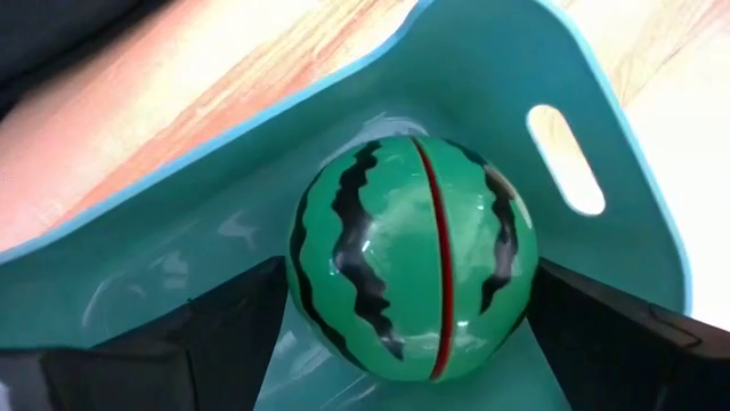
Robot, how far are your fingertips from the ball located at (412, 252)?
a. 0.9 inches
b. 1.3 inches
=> b
